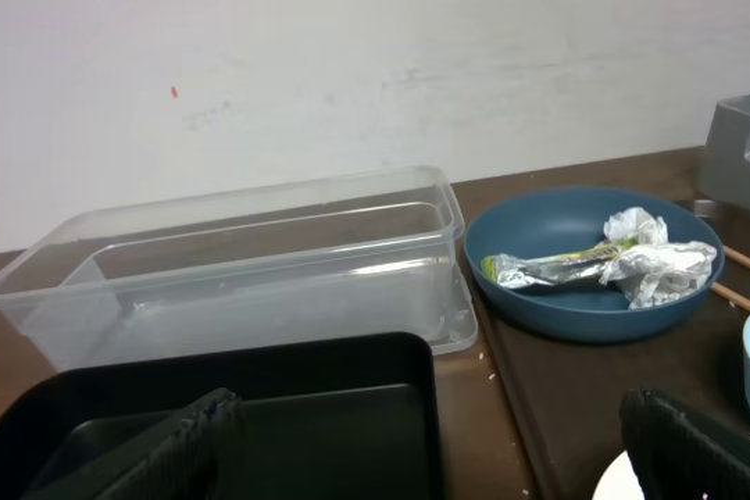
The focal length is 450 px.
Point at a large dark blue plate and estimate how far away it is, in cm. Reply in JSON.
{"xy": [545, 222], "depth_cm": 46.1}
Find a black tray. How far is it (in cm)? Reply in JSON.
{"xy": [338, 395], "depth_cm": 31.8}
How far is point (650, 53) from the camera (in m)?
0.578
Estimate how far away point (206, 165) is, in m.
0.568
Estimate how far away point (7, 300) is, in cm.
27.9
